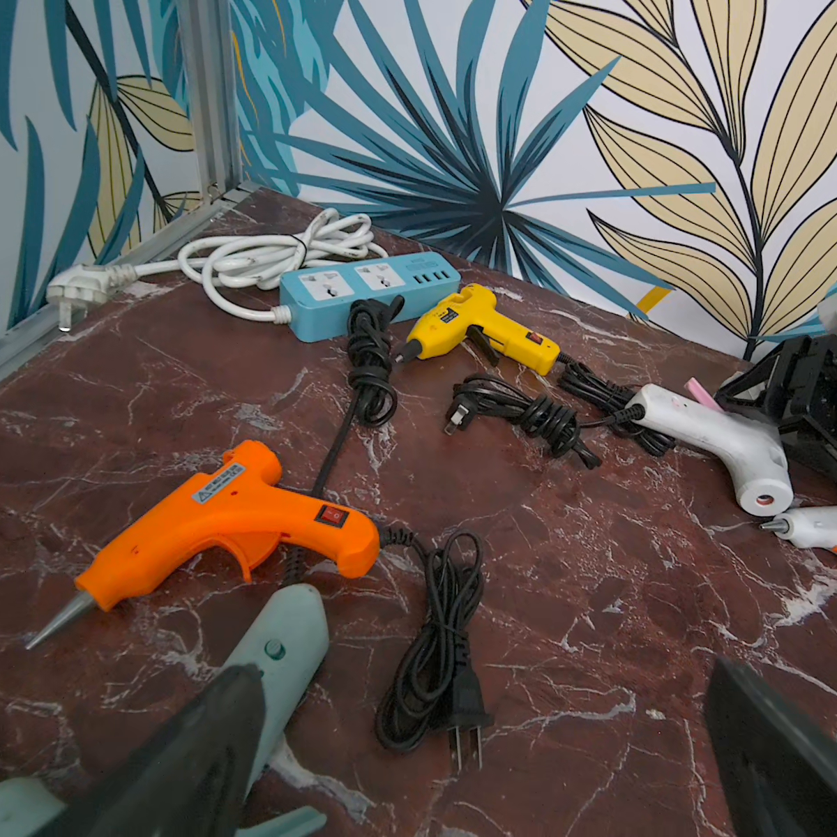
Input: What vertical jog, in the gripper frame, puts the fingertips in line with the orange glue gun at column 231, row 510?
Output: 2.5 in down.
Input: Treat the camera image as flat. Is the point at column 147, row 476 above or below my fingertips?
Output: Above.
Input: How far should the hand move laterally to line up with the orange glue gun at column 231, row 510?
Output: 5.2 in left.
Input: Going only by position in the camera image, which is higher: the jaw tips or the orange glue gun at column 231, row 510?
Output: The orange glue gun at column 231, row 510.
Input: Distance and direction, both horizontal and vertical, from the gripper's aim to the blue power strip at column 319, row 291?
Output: 5.1 in left, then 0.1 in up.
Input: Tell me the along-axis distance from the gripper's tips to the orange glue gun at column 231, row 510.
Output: 5.3 in.
